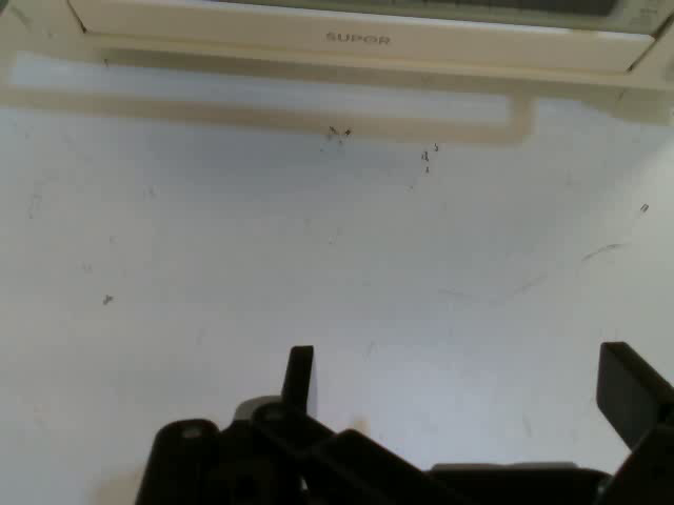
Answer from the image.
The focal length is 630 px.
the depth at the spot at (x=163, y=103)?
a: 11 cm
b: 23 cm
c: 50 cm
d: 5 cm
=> c: 50 cm
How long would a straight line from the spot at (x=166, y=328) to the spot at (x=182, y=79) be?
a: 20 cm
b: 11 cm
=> a: 20 cm
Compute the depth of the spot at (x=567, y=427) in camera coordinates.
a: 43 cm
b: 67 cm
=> a: 43 cm
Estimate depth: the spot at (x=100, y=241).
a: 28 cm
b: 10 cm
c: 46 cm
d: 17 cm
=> c: 46 cm
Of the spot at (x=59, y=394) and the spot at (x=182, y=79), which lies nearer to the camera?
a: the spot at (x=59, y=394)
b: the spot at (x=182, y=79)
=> a: the spot at (x=59, y=394)
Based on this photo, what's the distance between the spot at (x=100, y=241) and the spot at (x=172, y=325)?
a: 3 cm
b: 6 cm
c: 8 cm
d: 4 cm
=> c: 8 cm
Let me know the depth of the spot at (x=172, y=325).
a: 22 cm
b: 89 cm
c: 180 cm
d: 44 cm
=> d: 44 cm
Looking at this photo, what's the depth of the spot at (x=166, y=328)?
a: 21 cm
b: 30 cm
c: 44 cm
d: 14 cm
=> c: 44 cm
